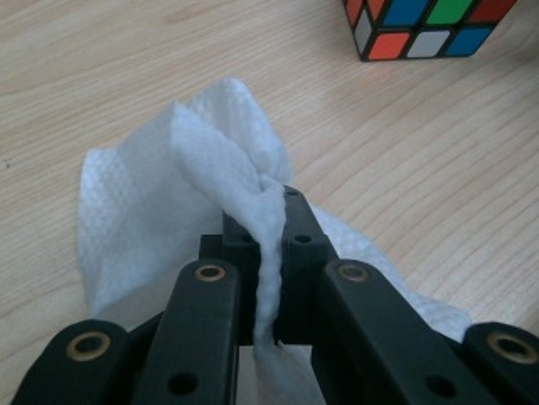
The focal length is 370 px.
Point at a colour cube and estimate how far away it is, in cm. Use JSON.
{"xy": [403, 29], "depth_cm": 15.7}
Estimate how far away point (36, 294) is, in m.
0.13
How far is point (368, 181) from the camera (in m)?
0.15
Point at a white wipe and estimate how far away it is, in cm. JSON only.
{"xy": [199, 166], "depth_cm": 10.0}
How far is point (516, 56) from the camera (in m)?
0.18
